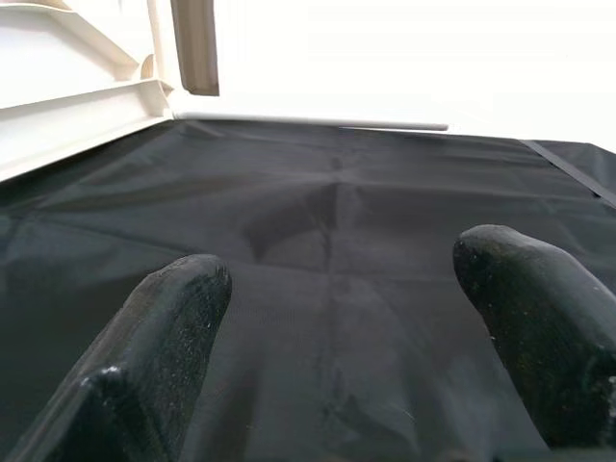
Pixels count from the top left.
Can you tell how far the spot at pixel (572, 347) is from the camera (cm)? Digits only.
6.0

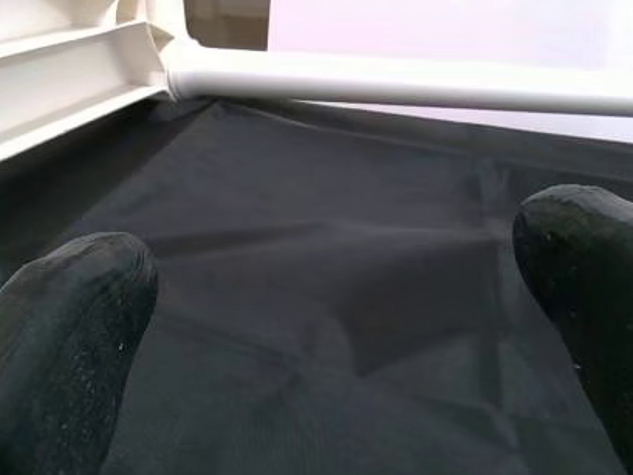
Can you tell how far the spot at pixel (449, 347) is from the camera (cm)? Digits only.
27.8

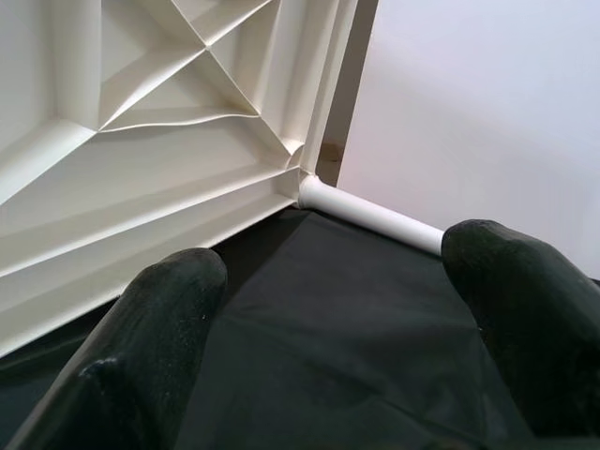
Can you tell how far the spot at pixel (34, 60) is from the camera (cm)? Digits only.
15.9

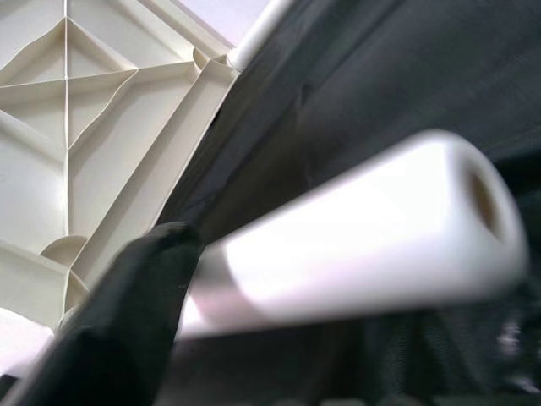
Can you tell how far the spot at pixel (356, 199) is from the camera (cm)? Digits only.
7.1

